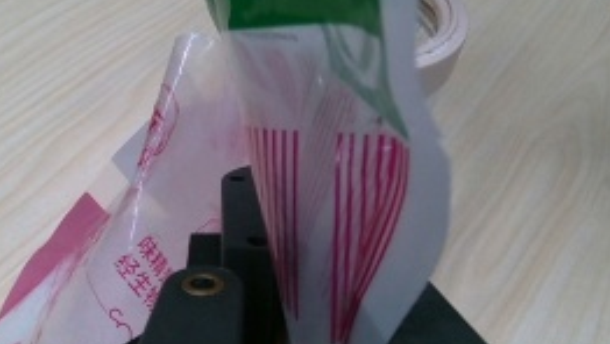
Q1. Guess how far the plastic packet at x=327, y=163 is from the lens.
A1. 6.9cm

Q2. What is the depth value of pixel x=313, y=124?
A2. 7.1cm

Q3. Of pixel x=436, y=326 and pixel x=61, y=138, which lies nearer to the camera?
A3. pixel x=436, y=326

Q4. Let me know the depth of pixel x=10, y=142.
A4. 24.4cm

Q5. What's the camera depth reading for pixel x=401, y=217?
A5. 6.2cm

